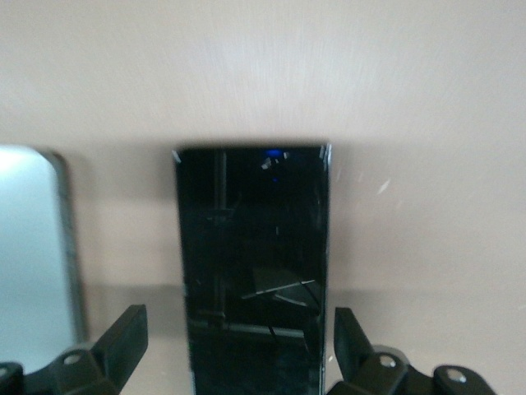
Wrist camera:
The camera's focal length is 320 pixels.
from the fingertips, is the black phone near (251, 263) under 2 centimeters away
No

